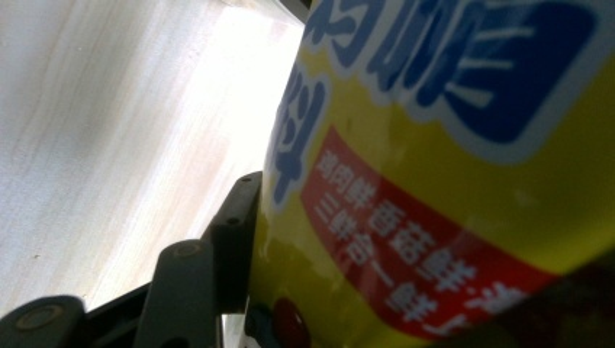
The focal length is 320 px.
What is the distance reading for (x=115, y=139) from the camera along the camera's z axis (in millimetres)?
165

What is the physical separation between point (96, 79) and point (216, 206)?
13.8 cm

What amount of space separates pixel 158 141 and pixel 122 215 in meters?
0.052

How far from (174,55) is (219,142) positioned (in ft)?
0.237

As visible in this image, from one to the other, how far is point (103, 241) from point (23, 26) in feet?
0.403

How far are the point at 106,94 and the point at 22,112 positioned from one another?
3.3 centimetres

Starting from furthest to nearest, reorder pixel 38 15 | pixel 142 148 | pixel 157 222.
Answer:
1. pixel 157 222
2. pixel 142 148
3. pixel 38 15

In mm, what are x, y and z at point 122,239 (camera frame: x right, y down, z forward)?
(-119, 43, 202)

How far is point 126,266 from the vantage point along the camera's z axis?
21.6 centimetres

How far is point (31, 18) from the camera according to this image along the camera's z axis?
0.118 m

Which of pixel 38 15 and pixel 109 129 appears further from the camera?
pixel 109 129

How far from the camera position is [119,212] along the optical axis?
0.190 m

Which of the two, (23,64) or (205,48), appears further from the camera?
(205,48)

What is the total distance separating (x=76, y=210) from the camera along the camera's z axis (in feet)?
0.552

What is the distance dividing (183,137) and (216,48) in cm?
5.8

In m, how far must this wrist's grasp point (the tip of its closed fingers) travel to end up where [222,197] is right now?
0.168

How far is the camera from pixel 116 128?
163 millimetres

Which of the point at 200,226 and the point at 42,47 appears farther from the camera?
the point at 200,226

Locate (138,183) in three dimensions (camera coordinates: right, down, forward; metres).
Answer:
(-0.102, 0.006, 0.190)

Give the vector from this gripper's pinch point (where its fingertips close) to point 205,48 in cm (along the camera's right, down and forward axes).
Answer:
(-6.7, -7.8, 6.7)

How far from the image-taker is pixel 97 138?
0.518 feet

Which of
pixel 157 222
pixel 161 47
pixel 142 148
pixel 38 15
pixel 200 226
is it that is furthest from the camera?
pixel 200 226

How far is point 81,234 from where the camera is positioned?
7.00 inches

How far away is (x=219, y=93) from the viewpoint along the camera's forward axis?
204mm

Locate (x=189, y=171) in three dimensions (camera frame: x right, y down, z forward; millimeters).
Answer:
(-81, -1, 218)

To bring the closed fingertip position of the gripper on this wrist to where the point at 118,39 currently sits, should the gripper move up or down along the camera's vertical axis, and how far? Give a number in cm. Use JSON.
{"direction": "up", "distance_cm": 6.8}

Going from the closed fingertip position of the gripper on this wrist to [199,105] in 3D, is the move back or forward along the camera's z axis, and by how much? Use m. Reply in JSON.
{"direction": "forward", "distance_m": 0.084}
